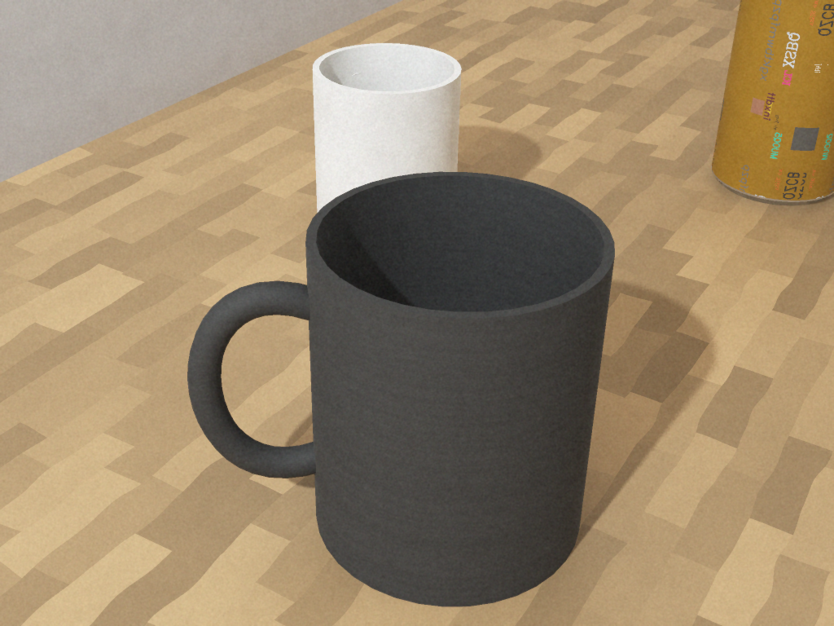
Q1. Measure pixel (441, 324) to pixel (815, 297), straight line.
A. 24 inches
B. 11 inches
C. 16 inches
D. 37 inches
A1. B

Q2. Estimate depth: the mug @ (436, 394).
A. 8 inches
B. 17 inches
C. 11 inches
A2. C

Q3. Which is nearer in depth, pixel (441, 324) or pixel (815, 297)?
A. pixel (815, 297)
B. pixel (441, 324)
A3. B

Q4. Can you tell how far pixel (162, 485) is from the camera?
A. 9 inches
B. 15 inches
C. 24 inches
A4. B

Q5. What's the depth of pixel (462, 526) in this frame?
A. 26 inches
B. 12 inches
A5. B

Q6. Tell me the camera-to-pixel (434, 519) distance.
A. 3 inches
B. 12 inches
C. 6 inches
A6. B

